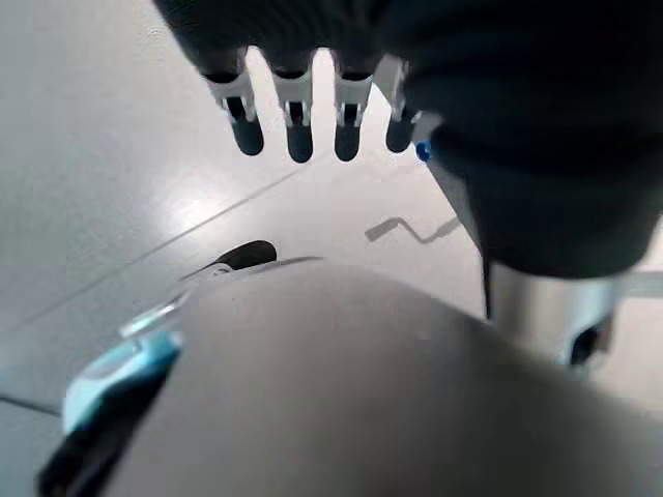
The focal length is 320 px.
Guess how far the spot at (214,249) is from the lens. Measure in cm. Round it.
I'd say 61 cm.
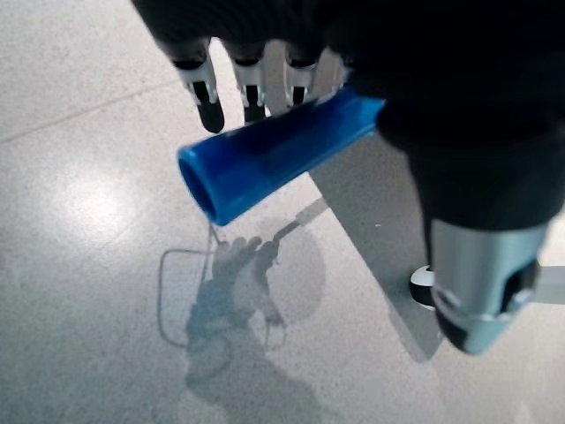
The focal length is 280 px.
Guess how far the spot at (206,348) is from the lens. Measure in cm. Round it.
I'd say 36 cm.
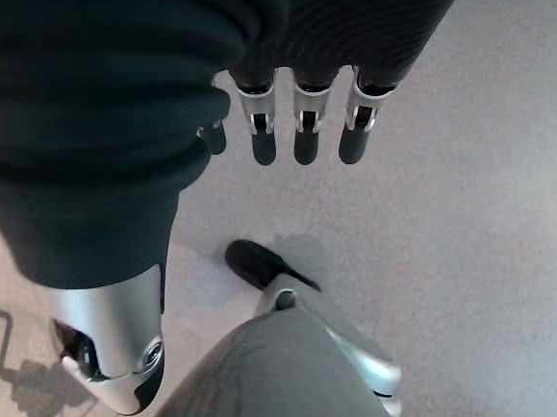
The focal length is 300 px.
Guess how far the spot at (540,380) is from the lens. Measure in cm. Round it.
I'd say 53 cm.
